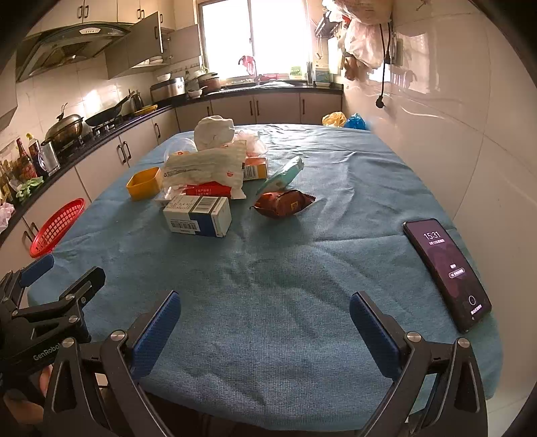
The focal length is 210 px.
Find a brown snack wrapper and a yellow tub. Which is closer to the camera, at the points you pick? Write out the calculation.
Brown snack wrapper: pixel (275, 205), depth ≈ 23.2 cm
Yellow tub: pixel (146, 184), depth ≈ 31.1 cm
Compare the depths: 23.2 < 31.1
Answer: brown snack wrapper
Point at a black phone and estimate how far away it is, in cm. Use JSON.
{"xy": [424, 240], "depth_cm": 19.7}
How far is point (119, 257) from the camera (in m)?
0.220
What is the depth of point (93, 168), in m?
0.795
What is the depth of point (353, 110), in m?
1.065
